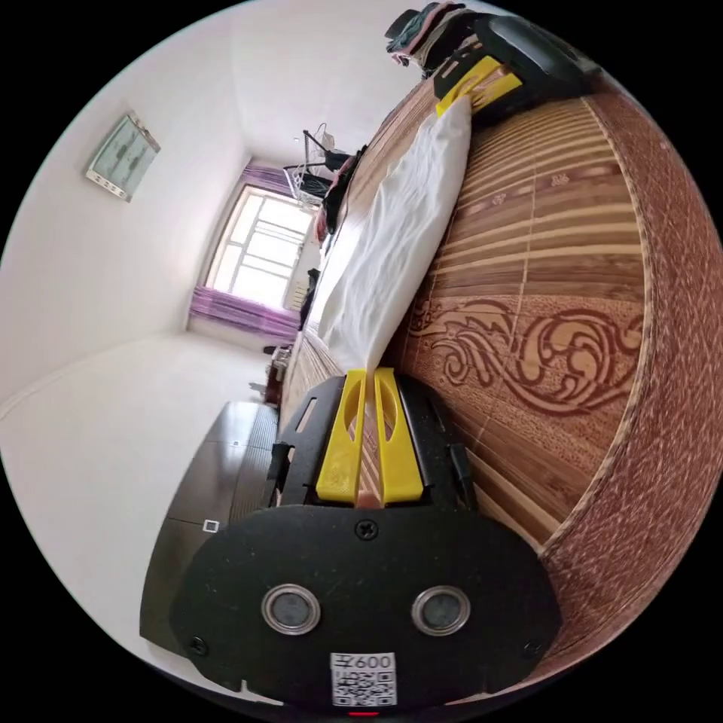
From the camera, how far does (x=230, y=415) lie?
2.446 metres

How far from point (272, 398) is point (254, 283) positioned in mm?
3521

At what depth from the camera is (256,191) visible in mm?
4009

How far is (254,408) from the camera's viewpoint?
9.097 feet

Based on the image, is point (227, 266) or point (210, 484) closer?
point (210, 484)

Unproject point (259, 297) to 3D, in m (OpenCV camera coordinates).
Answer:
(-2.807, -1.860, 4.997)

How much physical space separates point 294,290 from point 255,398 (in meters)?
3.178

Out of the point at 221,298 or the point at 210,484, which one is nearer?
the point at 210,484

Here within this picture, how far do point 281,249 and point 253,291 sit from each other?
4.283 feet

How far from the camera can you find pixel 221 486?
4.917ft

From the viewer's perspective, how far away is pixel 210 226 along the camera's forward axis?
3.609 meters

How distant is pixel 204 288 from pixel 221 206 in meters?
2.134

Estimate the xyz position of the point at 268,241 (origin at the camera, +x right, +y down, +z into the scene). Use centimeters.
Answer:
(-255.3, -331.8, 462.6)

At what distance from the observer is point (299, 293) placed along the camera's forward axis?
5181 mm

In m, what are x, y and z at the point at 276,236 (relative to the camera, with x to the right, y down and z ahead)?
(-2.360, -3.460, 4.634)

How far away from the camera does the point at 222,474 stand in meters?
1.615

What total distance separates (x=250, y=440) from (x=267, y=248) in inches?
190.98

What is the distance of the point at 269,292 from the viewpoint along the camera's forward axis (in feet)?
16.520

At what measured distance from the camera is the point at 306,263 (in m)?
4.997

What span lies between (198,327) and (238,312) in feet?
4.114
